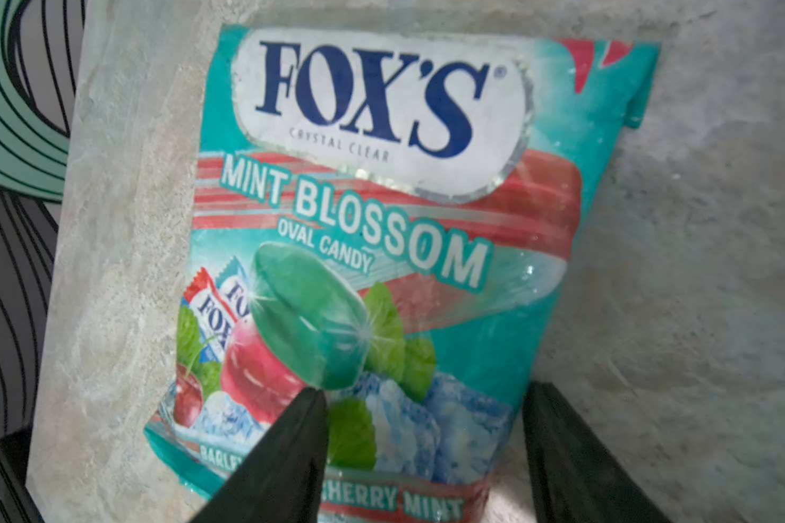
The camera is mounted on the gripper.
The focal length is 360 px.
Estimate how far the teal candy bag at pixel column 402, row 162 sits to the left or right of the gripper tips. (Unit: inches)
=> Left: 0.3 inches.
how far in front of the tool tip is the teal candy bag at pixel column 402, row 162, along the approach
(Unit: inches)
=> About 0.8 inches.
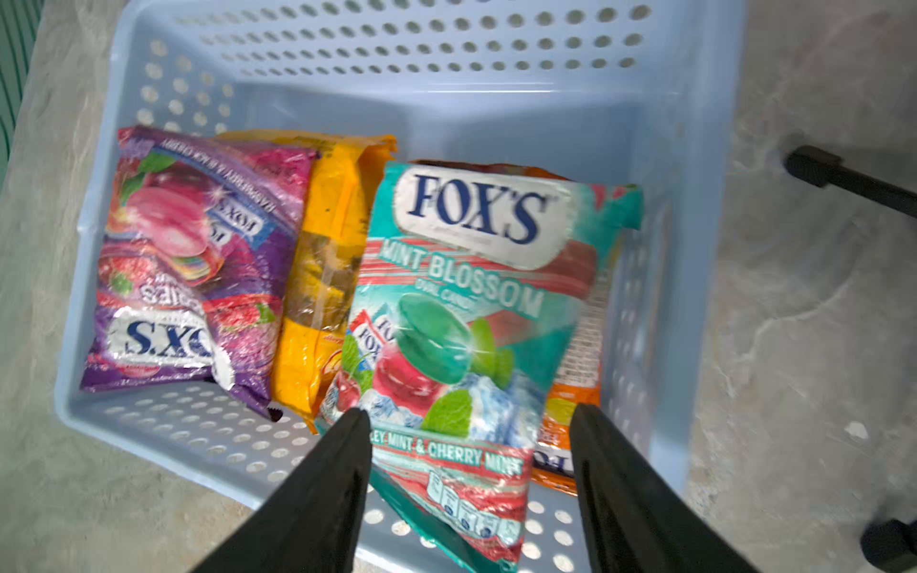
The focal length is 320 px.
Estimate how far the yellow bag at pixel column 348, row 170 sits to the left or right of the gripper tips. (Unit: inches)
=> Left: 2.8 inches.
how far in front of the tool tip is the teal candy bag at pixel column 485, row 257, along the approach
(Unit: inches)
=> About 2.9 inches.
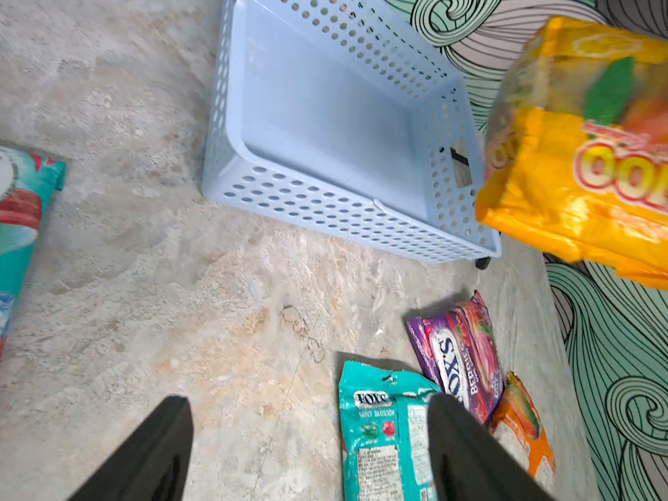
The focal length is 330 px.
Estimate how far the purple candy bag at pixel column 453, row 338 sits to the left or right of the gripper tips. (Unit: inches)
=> Right: 6.4 inches.
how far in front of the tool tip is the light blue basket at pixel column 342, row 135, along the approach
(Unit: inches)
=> About 12.9 inches.
